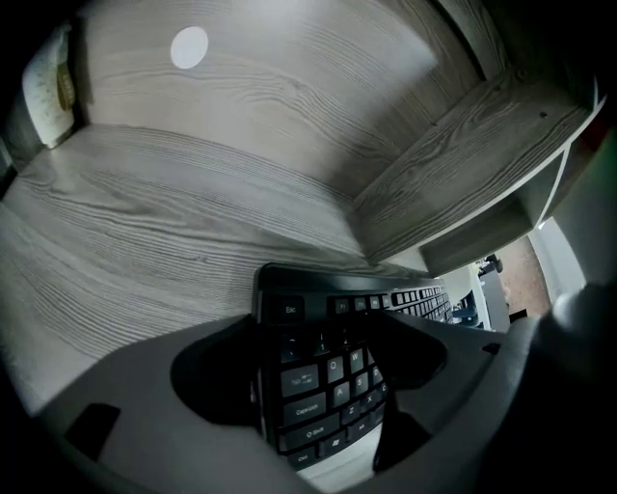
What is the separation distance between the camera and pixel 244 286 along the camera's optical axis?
0.10 m

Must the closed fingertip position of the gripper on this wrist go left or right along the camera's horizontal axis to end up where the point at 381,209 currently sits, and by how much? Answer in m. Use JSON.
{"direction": "right", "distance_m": 0.090}

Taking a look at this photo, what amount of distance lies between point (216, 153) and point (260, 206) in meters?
0.09

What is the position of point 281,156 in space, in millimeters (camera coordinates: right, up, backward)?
(-40, 119, -176)

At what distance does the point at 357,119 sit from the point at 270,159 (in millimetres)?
122

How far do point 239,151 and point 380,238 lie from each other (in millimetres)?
216

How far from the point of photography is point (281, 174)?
17.9 cm

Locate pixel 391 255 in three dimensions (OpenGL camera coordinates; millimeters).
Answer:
(100, -13, -166)

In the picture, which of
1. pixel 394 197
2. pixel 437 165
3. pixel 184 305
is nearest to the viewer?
pixel 184 305

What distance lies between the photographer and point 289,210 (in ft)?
0.52

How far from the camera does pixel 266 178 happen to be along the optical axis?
16.2 centimetres

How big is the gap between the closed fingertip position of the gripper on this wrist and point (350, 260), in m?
0.08

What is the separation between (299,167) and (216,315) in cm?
19.8

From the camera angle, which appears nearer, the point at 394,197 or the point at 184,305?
the point at 184,305

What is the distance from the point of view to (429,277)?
0.29 metres

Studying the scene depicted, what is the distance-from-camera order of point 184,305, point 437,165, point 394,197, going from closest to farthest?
point 184,305
point 437,165
point 394,197

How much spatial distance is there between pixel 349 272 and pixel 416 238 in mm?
85

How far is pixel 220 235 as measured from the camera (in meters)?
0.11

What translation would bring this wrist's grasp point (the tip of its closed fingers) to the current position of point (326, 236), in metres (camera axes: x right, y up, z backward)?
(0.010, 0.063, -0.058)

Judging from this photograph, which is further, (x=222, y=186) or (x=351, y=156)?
(x=351, y=156)

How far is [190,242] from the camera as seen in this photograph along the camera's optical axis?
95 millimetres

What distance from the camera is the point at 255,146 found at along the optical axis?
15.9 centimetres

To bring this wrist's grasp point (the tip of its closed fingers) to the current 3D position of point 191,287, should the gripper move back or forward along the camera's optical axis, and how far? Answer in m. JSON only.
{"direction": "back", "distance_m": 0.026}

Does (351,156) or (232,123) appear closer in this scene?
(232,123)

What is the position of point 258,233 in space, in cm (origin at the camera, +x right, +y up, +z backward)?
(-4.7, 1.1, -12.8)

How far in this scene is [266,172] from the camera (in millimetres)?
167

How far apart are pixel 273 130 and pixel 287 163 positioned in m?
0.05
